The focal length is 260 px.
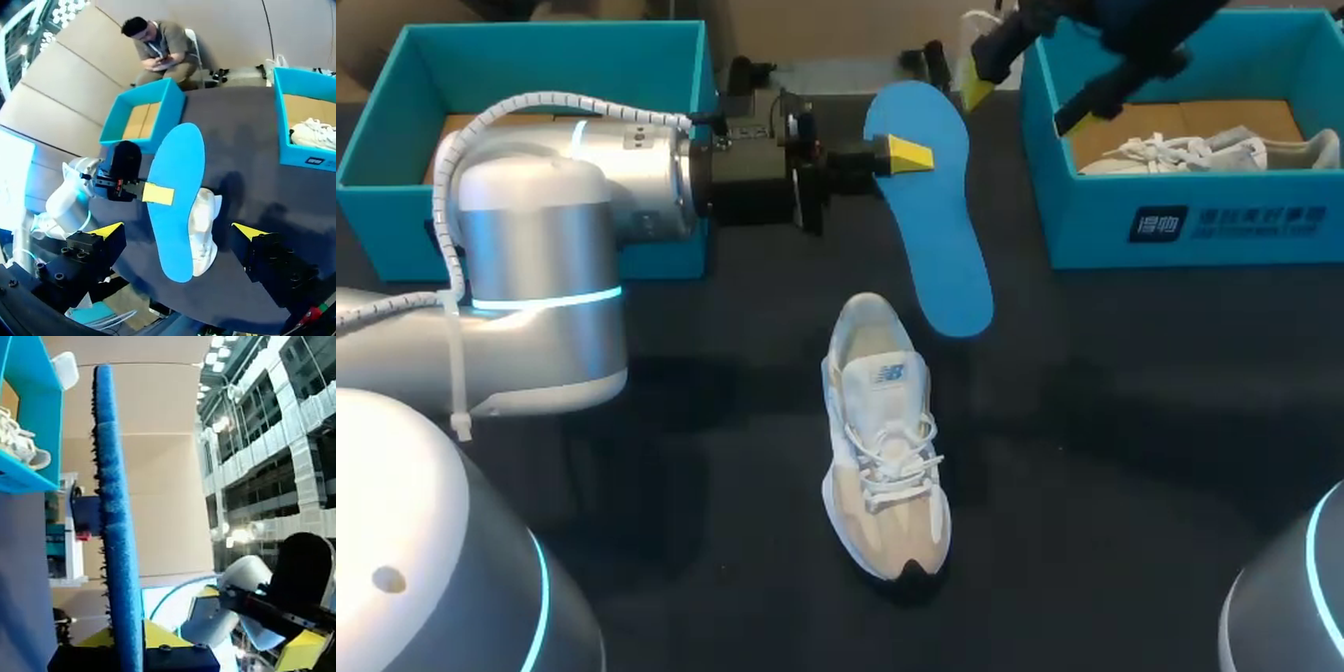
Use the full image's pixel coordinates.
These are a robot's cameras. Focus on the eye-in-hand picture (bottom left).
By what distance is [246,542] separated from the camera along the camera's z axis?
7596mm

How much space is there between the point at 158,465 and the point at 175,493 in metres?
0.351

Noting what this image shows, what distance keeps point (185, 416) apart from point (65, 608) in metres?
2.293

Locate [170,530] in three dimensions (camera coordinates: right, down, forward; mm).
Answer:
(24, 253, 2436)

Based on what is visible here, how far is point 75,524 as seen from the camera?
171.8cm

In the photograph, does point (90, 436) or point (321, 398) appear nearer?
point (90, 436)

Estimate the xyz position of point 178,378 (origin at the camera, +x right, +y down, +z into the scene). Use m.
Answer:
(0.139, -1.269, 2.367)

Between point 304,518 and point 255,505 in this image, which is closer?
point 304,518

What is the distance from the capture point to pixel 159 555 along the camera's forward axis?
7.677 feet

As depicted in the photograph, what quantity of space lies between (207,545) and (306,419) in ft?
14.195

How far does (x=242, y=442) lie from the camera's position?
7.513 metres

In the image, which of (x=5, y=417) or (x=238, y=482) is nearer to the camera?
(x=5, y=417)

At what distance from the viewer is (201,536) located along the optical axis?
244.6cm

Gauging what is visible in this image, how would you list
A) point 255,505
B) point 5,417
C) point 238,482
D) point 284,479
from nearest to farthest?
point 5,417 → point 284,479 → point 255,505 → point 238,482

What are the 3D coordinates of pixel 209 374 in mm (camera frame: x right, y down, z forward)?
(1356, -3990, 7136)

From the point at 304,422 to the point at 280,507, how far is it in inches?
95.17

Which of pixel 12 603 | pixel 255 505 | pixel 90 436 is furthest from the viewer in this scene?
pixel 255 505

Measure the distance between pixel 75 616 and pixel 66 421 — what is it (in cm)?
196.6

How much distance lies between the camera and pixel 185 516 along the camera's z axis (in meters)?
2.505

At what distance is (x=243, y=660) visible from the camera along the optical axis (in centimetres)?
664.8

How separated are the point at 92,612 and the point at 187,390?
235.5cm

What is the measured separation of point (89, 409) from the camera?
2.432 m

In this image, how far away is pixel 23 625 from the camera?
1.860 feet
